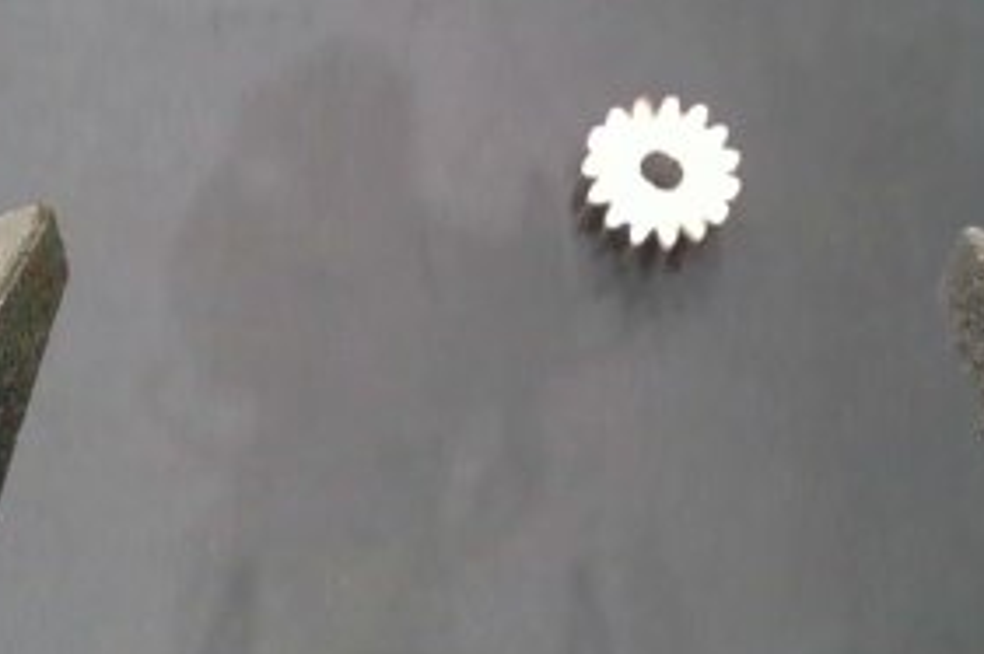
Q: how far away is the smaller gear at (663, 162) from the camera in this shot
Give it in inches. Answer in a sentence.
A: From the viewpoint of this photo, the smaller gear at (663, 162) is 14.8 inches away.
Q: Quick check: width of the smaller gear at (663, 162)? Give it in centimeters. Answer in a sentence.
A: The real width of the smaller gear at (663, 162) is roughly 5.0 centimeters.
